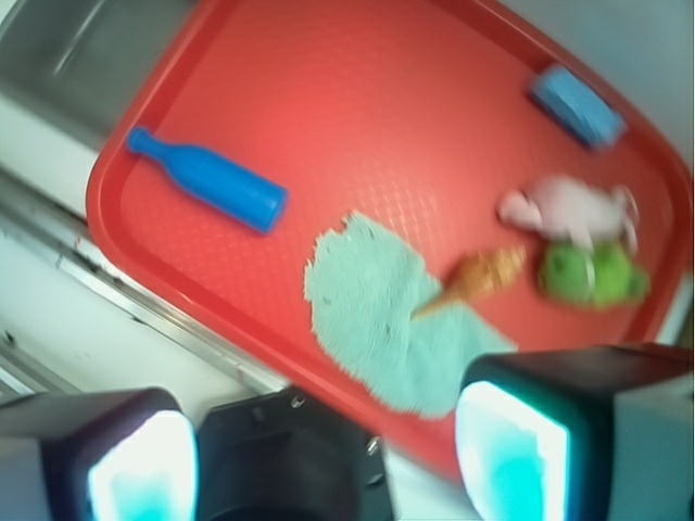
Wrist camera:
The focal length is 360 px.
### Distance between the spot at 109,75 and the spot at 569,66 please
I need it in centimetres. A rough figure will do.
~33 cm

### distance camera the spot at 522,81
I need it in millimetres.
~252 mm

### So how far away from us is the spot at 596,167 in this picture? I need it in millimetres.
~257 mm

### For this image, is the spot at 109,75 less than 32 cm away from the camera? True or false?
true

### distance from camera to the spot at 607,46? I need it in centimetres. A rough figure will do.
~25 cm

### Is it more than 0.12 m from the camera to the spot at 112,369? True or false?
true

